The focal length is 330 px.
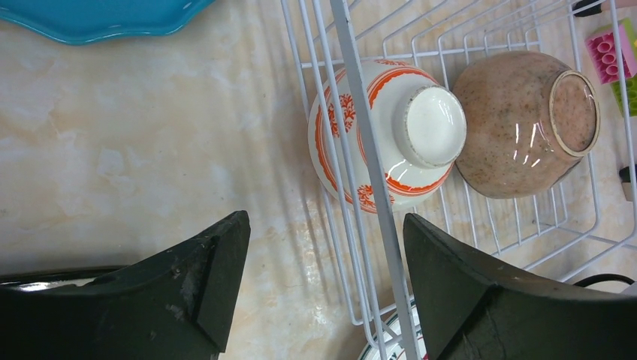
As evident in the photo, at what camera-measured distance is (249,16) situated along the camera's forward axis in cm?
23.4

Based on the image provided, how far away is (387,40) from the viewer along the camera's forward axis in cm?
28.4

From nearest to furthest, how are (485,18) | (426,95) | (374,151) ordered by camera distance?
(374,151)
(426,95)
(485,18)

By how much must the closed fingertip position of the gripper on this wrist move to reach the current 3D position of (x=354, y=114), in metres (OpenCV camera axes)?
(0.018, -0.058, 0.041)

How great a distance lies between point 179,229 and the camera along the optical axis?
21.2cm

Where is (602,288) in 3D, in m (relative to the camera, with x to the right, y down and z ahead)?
(0.356, 0.139, 0.410)

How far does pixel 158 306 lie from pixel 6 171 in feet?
0.581

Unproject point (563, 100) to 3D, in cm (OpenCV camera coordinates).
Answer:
(17.9, -5.9, 23.9)

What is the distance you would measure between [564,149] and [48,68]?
33.8 centimetres

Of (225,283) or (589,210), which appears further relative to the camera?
(589,210)

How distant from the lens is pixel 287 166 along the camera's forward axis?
0.244 meters

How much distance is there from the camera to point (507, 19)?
0.352 meters

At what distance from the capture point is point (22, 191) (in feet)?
0.587

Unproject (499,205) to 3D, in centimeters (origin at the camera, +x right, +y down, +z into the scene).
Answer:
(18.6, 2.7, 34.1)

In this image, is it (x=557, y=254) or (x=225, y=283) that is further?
(x=557, y=254)

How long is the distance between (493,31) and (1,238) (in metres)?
0.430

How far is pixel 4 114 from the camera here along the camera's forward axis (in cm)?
17.6

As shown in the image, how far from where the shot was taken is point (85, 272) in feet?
0.571

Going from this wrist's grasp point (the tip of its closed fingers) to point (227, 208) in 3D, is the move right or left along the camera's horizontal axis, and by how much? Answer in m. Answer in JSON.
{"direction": "left", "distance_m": 0.067}

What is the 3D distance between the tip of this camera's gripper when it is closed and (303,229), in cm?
10.2

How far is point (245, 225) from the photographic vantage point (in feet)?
0.475

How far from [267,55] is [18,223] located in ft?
0.599

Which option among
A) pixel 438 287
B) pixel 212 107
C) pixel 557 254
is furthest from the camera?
pixel 557 254

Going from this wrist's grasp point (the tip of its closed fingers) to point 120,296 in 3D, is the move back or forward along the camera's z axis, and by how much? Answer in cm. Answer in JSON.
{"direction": "back", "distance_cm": 9.1}

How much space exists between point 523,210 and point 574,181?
102mm

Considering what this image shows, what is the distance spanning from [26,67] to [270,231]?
17.3 centimetres
